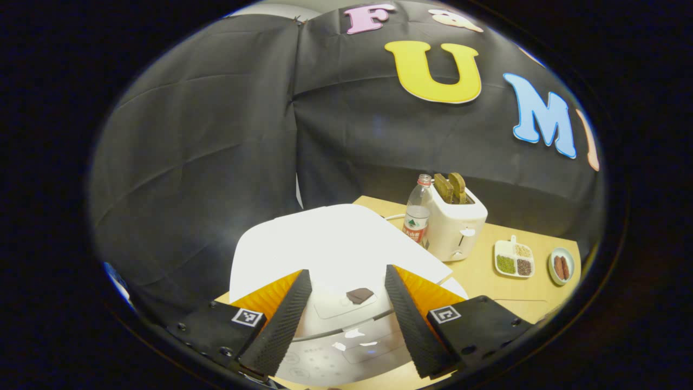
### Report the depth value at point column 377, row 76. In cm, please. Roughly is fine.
42 cm.

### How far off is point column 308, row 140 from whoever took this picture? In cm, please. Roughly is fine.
67 cm.

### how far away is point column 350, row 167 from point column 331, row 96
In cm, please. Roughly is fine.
31 cm.

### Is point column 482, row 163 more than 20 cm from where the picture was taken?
Yes.

